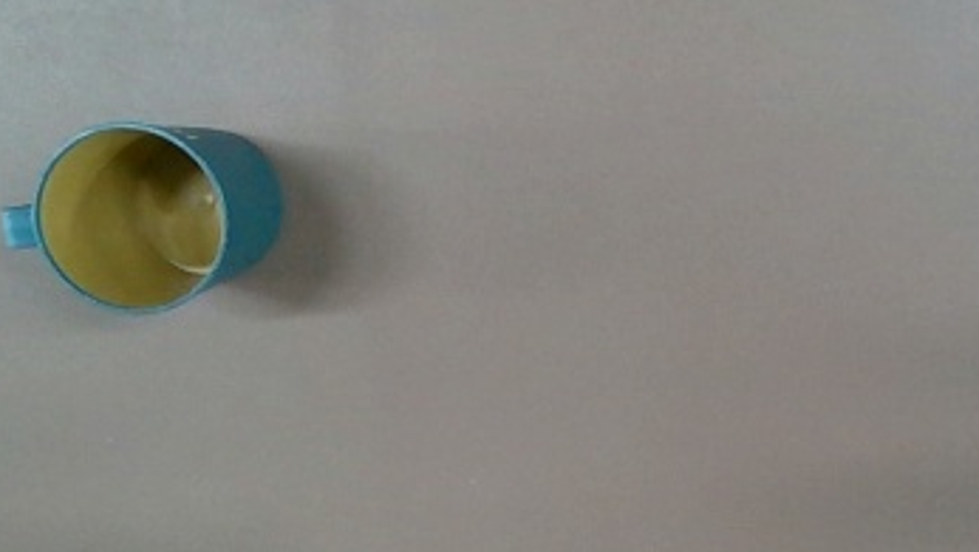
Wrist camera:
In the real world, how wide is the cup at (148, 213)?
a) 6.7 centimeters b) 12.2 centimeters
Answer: b
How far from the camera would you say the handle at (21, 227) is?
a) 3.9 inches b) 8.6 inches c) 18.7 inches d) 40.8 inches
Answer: c
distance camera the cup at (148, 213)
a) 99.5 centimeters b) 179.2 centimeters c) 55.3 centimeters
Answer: c
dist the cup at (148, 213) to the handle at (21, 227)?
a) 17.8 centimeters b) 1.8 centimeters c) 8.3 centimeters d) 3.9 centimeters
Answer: c
